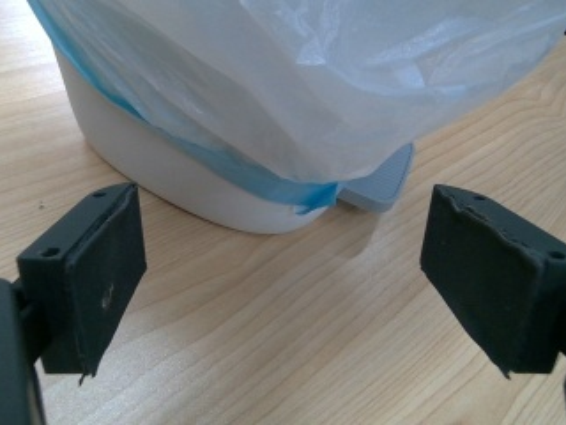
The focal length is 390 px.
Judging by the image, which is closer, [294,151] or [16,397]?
[16,397]

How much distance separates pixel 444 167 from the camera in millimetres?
297

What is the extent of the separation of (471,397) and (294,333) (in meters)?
0.092

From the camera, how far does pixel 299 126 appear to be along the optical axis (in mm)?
116

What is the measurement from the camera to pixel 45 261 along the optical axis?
0.067m

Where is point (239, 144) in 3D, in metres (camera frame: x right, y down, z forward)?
(-0.017, -0.026, 0.146)

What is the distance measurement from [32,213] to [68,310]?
0.162 meters

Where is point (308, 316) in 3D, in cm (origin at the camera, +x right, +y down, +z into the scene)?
(1.3, 5.4, 20.1)

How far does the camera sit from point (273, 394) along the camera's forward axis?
17.5 centimetres

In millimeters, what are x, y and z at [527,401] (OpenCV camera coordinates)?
(123, 95, 200)

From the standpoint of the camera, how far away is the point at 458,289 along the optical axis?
0.097 metres

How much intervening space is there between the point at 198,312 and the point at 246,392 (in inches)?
1.72

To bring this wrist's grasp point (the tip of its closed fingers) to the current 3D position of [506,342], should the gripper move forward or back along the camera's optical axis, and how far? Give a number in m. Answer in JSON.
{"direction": "back", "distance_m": 0.030}

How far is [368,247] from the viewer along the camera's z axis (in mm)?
236

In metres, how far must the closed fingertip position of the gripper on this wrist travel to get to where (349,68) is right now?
0.043

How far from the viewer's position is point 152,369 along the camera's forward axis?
16.9cm

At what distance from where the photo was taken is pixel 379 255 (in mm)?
234

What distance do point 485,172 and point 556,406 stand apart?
0.543ft

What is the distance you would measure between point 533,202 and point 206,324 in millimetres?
255

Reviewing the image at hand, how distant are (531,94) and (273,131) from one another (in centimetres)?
37.5

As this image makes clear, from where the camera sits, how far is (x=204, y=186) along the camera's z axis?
19.4 cm

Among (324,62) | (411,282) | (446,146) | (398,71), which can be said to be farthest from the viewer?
(446,146)

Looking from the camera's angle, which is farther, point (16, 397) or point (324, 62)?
point (324, 62)

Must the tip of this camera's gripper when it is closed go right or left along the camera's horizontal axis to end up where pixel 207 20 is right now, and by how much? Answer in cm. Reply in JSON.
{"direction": "left", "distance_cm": 2.1}

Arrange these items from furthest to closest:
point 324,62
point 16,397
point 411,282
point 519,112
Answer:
point 519,112 > point 411,282 > point 324,62 > point 16,397

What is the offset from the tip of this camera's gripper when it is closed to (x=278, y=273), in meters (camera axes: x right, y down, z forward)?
(-0.006, 0.032, 0.100)

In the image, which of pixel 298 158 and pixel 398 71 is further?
pixel 298 158
